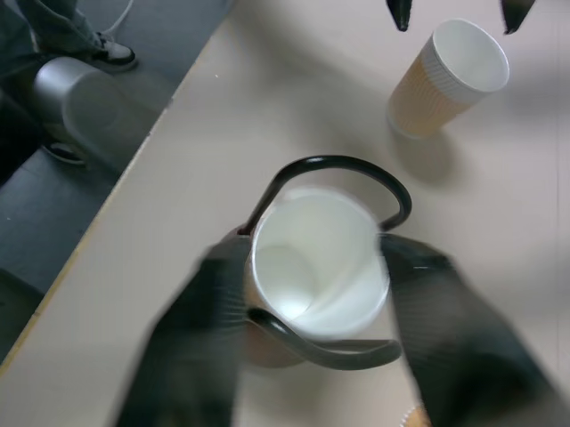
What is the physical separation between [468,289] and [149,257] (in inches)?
8.50

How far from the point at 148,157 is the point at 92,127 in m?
0.171

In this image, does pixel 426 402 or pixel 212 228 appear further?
pixel 212 228

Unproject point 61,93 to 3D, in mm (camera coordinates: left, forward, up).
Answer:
(225, 357, 123)

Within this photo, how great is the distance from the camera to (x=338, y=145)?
0.315 metres

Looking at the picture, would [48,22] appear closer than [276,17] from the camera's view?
No

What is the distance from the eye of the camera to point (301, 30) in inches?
13.93

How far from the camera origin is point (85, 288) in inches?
8.89

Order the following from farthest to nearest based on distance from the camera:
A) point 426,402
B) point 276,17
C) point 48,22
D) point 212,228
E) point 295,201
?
point 48,22
point 276,17
point 212,228
point 295,201
point 426,402

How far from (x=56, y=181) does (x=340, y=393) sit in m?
1.028

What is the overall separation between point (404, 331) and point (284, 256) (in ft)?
0.560

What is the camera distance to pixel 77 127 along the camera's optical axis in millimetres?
377

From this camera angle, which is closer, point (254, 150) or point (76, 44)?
point (254, 150)

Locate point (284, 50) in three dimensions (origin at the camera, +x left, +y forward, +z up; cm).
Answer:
(-0.4, 33.9, 15.8)

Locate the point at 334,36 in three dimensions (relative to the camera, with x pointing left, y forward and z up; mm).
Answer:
(-56, 363, 185)

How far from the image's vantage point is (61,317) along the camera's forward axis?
21.6 cm

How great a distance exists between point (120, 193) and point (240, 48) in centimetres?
17.6

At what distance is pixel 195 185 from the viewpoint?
26.8 cm

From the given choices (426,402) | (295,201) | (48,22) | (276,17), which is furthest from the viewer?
(48,22)

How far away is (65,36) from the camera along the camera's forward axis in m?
0.948

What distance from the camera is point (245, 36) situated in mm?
332

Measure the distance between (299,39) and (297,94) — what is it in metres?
0.069

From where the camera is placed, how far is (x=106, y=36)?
1.127 metres
